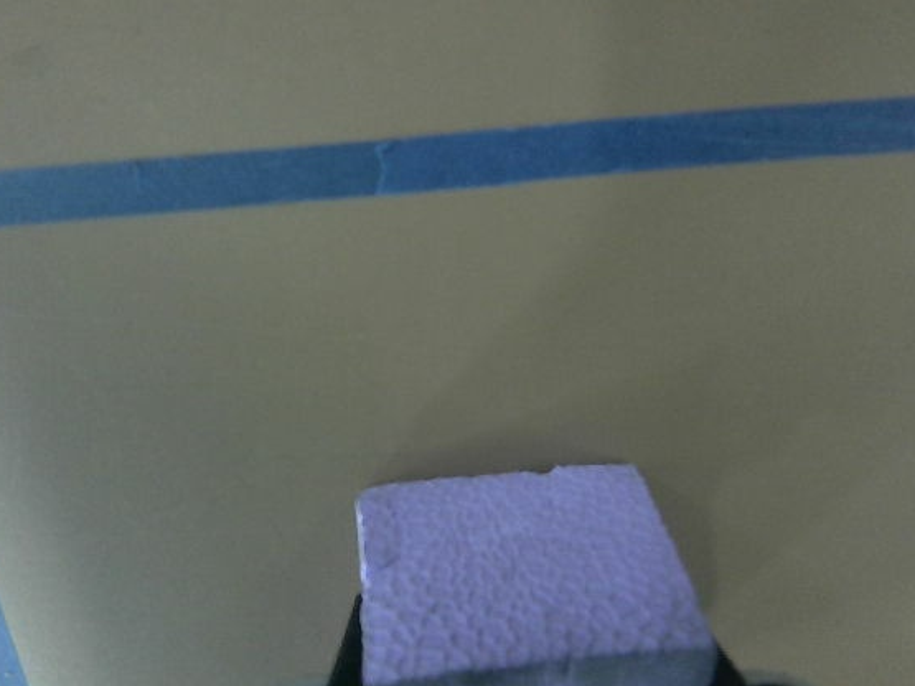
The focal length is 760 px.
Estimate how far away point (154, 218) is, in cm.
14.4
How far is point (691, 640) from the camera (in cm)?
12.2
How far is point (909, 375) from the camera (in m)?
0.167
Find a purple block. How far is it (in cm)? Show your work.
Location: (531, 619)
Edges: (361, 617), (696, 606)
Size in the image = √((696 − 361)² + (617 − 606)²) = 335 px
Actual size ≈ 5.6 cm
Depth = focal length × actual size ÷ size in the image = 760 × 5.6 ÷ 335 = 12.7 cm
